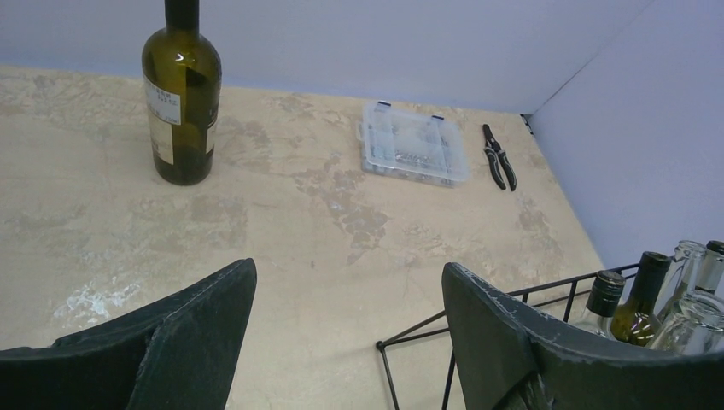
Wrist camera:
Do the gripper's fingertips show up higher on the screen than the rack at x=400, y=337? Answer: Yes.
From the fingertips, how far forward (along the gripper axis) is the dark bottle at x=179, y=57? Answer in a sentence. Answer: Counting only the direction the gripper points, the dark bottle at x=179, y=57 is ahead of the jaw tips by 25.8 centimetres.
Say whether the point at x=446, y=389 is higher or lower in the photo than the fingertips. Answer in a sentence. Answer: In the photo, the point at x=446, y=389 appears lower than the fingertips.
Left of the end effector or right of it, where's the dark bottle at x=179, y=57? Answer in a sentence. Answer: Aligning the TCP with the dark bottle at x=179, y=57 requires a shift to the left.
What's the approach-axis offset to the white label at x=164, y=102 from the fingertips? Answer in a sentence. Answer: Depth-wise, along the approach, the white label at x=164, y=102 lies in front of the fingers by 24.9 centimetres.
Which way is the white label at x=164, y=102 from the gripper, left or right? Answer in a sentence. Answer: Horizontally, the white label at x=164, y=102 is offset from the gripper to the left.
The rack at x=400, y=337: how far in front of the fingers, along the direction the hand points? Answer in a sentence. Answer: Counting only the direction the gripper points, the rack is ahead of the jaw tips by 12.9 centimetres.
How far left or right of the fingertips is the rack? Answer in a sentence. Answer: Lining my fingers up with the rack takes a sideways move of 5.5 centimetres to the right.
